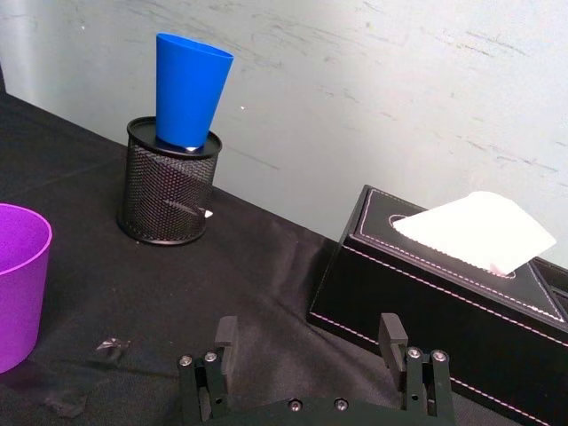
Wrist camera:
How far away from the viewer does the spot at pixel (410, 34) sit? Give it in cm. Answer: 55.3 centimeters
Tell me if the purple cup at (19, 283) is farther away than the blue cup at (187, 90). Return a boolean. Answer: false
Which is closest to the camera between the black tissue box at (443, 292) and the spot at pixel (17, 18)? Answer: the black tissue box at (443, 292)
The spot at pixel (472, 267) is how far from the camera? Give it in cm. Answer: 28.6 centimeters
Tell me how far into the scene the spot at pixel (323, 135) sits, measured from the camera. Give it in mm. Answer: 663 millimeters
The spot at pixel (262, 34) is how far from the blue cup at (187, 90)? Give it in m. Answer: 0.424 meters
